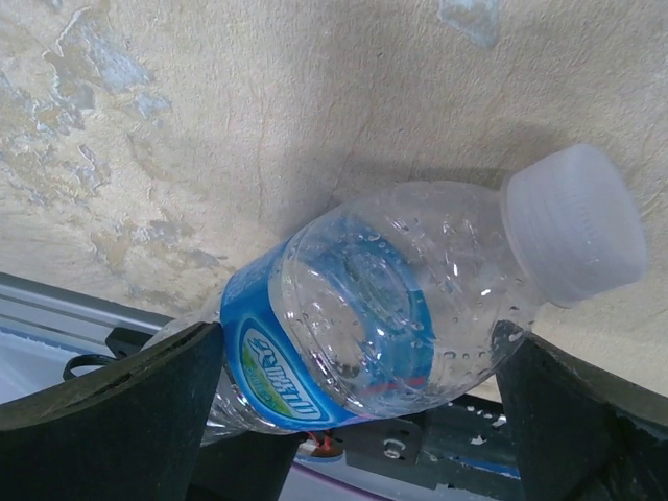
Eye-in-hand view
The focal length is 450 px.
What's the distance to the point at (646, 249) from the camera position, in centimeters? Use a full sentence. Seen from the camera, the point at (646, 249) lies at a depth of 12.6 cm.
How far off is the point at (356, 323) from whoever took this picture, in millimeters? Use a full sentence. The distance between the lens and the point at (356, 323) is 111 mm.
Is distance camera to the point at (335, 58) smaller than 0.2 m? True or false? True.
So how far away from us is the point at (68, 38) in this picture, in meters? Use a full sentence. The point at (68, 38) sits 0.144 m from the camera.
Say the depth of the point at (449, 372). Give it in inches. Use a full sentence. Looking through the camera, the point at (449, 372) is about 4.3 in away.
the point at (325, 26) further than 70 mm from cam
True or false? True.
